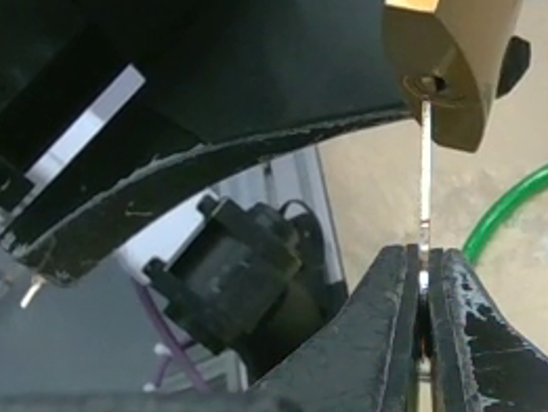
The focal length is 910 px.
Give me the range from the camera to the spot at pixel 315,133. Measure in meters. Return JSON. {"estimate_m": 0.199}
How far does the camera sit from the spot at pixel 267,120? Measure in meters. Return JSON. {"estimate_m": 0.200}
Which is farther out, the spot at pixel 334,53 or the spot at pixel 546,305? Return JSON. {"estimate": "spot at pixel 546,305"}
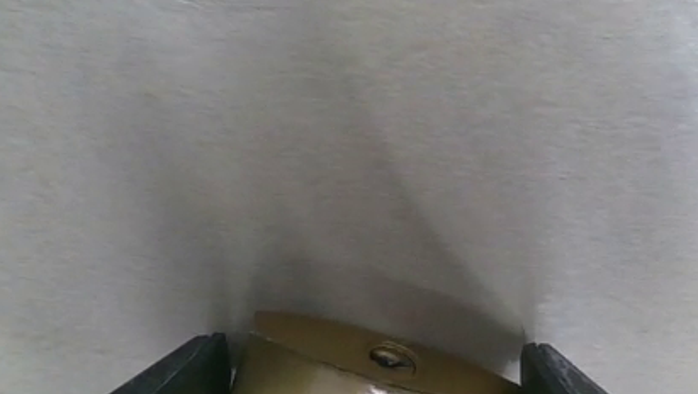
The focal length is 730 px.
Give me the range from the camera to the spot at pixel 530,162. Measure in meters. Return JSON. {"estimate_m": 0.137}
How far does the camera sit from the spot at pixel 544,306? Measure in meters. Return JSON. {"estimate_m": 0.148}
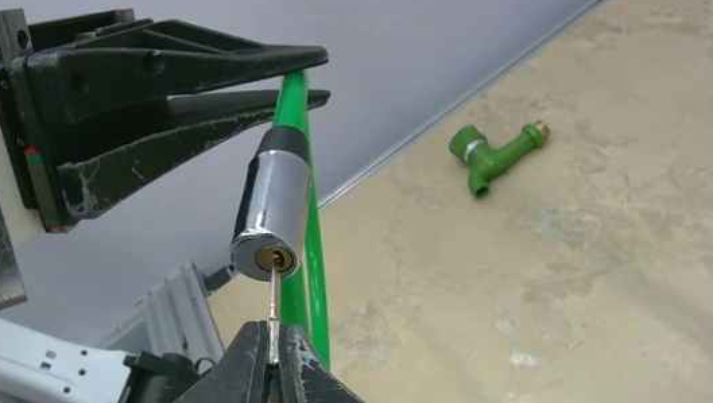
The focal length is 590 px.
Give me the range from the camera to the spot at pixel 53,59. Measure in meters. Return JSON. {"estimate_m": 0.180}
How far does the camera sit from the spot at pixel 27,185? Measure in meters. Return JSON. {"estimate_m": 0.196}
